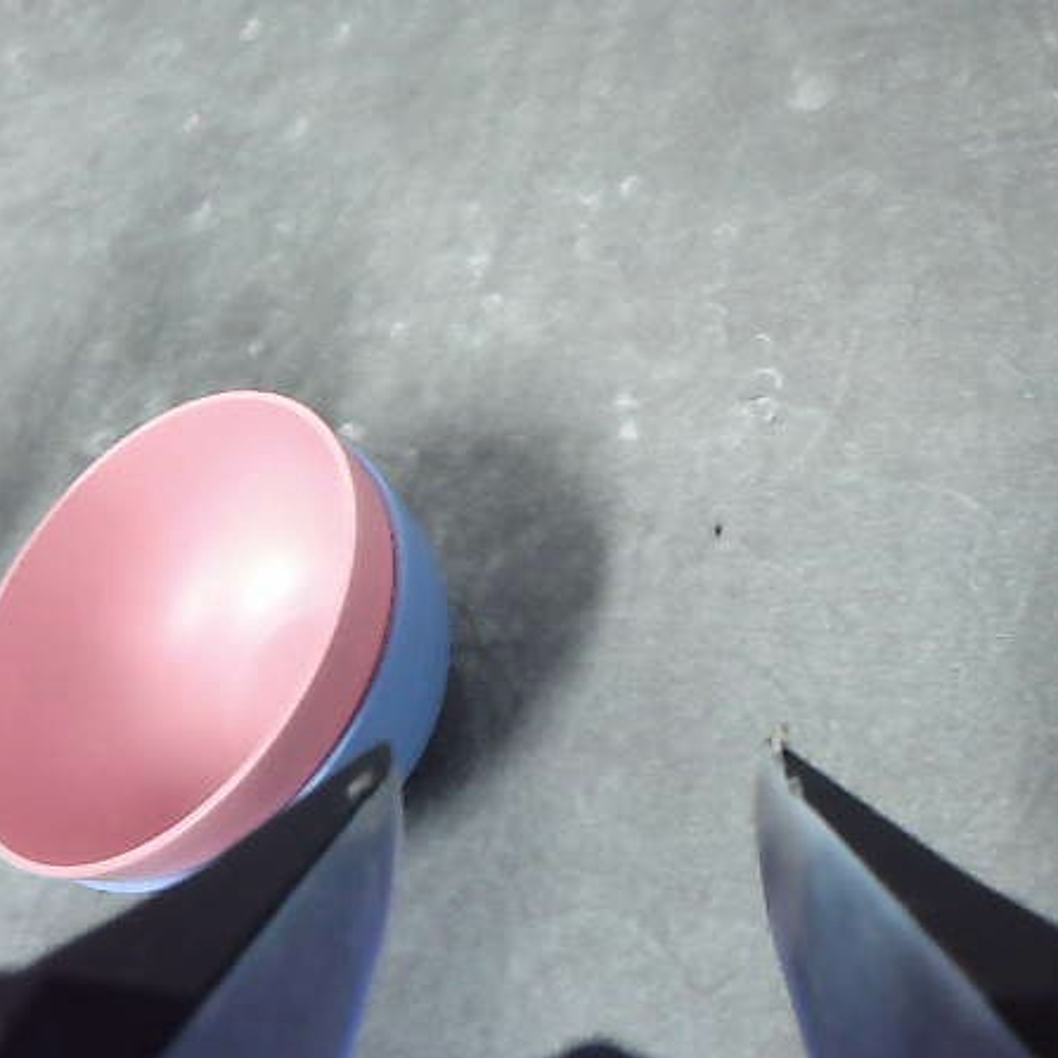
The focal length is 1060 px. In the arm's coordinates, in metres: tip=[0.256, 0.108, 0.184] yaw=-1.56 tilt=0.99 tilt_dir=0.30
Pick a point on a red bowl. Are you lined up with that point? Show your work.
Red bowl: at (173, 637)
Spot straight below the gripper: (845, 1009)
Error right in the picture ≈ -0.208 m
Error up in the picture ≈ 0.125 m
Picture right, in the arm's axes = (cos(yaw), sin(yaw)) = (cos(-1.56), sin(-1.56)) = (0.011, -1.000)
Picture up, in the arm's axes = (-sin(yaw), cos(yaw)) = (1.000, 0.011)
Move = error right * picture right + error up * picture up = -0.208 * (0.011, -1.000) + 0.125 * (1.000, 0.011) = (0.123, 0.209) m
Target = tip + move = (0.256, 0.108) + (0.123, 0.209) = (0.379, 0.317) m
Length of the move = sqrt(0.123^2 + 0.209^2) = 0.243 m
Lined up (within 0.02 m)? 0.243 >= 0.02, so no
